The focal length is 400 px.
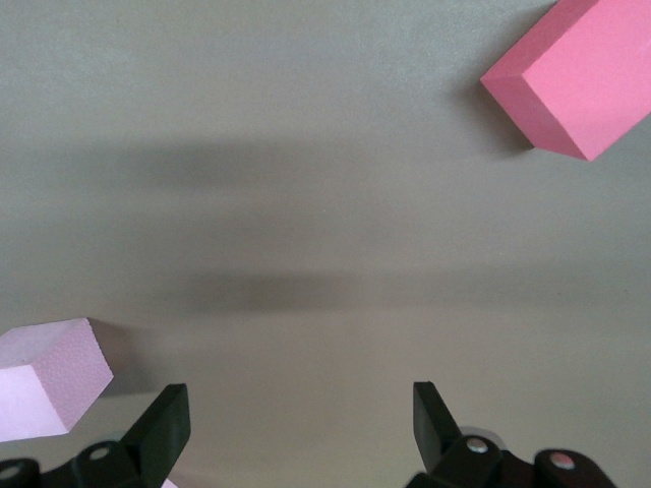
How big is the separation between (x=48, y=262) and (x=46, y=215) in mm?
38

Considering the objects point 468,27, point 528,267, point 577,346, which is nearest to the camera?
point 468,27

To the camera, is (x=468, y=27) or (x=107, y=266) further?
(x=107, y=266)

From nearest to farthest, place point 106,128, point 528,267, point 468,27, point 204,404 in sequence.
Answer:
point 468,27 → point 106,128 → point 528,267 → point 204,404

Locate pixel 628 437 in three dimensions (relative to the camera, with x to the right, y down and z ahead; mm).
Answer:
(254, 163, 330)

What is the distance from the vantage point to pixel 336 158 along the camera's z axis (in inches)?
10.07

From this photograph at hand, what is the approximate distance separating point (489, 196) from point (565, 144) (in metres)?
0.063

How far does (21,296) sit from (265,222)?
203mm

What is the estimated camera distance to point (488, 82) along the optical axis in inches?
8.89

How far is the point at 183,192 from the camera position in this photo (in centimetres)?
26.7

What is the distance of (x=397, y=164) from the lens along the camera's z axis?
0.840 feet

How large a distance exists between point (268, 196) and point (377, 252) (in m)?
0.085

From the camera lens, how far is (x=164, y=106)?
9.75 inches

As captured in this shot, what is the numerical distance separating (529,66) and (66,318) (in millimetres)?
353

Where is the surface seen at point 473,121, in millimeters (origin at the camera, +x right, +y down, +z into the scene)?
(91, -78, 245)

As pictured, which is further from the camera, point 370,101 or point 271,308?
point 271,308

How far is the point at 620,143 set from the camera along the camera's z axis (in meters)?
0.247

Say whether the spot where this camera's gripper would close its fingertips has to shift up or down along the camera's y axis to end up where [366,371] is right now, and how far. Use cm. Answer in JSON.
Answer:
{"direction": "down", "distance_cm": 4.1}

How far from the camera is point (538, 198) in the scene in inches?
10.28

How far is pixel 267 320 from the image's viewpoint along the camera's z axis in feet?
0.986

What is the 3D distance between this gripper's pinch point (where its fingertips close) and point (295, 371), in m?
0.159

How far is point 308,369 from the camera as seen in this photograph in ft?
1.036

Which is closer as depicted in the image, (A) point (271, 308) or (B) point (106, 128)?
(B) point (106, 128)

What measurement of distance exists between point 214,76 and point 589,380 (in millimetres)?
357

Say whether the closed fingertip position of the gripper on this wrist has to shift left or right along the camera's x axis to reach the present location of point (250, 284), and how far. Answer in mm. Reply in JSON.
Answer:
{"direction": "left", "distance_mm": 46}

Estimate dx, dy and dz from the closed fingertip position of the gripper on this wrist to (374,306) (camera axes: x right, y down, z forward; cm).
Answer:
(4.6, -1.4, 13.0)

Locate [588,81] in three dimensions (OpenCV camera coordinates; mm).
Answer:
(122, -77, 182)
